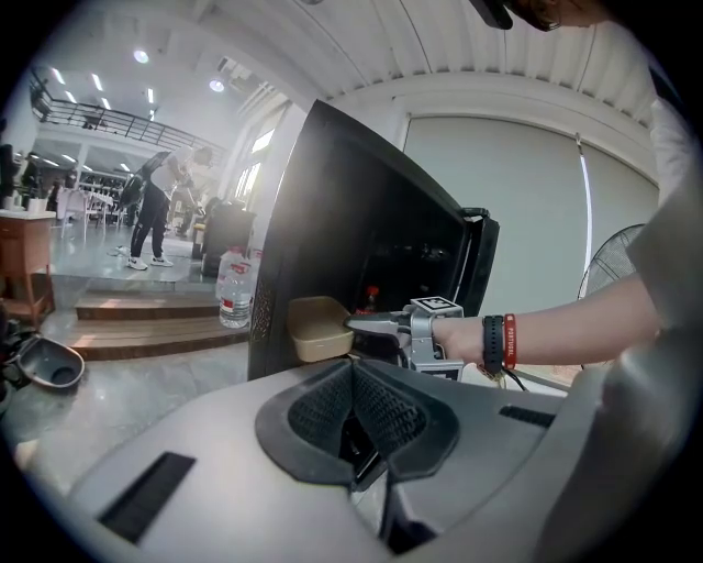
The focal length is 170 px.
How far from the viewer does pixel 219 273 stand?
1.59 metres

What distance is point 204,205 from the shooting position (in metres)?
4.82

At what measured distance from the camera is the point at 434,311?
0.23 meters

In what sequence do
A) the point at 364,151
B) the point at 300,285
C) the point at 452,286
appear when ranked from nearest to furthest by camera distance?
1. the point at 364,151
2. the point at 452,286
3. the point at 300,285

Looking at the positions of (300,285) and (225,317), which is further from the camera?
(225,317)

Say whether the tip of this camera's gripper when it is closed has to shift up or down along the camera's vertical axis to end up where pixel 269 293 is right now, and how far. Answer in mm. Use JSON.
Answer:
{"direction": "up", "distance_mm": 38}

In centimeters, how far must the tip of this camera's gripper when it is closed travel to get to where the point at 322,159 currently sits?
21.7

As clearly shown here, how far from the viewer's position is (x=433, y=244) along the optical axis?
1.335 ft

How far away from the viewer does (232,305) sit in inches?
53.24

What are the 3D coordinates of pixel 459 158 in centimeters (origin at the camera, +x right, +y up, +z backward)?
(113.5, 129.1, -134.3)

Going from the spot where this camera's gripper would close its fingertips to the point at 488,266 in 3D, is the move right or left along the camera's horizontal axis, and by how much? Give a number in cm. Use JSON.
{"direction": "right", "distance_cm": 32.8}

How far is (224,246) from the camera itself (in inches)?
76.67

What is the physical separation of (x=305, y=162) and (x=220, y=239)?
8.075ft

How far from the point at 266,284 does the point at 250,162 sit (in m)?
6.37

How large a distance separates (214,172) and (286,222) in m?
8.04

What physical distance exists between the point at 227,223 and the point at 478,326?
8.667 ft

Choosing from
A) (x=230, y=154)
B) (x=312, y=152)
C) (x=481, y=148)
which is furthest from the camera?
(x=230, y=154)

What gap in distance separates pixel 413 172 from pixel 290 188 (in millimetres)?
209

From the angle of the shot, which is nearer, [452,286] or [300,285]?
[452,286]

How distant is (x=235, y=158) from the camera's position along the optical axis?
4907 mm

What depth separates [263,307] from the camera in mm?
191

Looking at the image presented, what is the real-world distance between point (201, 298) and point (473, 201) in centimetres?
298.6

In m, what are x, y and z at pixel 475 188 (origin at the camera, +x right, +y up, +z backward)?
(1.204, 0.905, -1.290)

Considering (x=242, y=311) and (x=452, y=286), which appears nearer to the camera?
(x=452, y=286)

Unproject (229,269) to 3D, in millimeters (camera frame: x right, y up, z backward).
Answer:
(-1236, 108, -1445)

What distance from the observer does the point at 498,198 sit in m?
1.18

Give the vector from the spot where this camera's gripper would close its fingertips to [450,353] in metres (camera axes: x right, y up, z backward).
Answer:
(0.124, -0.044, -0.084)
